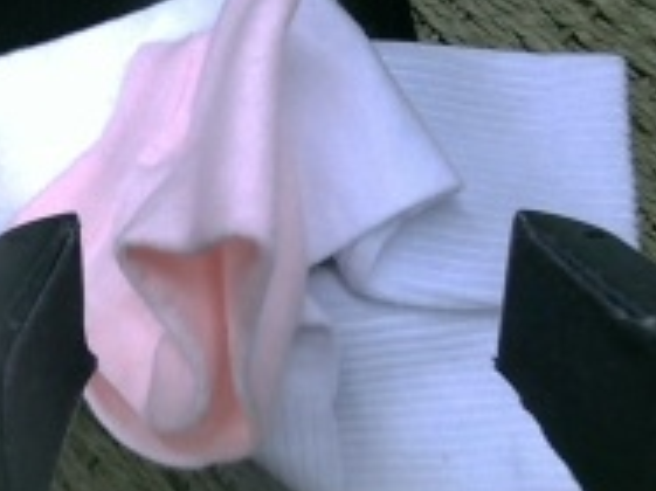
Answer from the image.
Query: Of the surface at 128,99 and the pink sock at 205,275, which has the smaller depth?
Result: the pink sock at 205,275
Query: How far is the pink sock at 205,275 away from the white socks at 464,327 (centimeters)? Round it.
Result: 9cm
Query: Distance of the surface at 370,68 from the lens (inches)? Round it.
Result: 7in
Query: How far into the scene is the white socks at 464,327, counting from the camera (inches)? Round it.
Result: 8in
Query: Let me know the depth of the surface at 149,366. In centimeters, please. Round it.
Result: 15cm
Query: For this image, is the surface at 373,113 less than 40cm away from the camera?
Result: yep
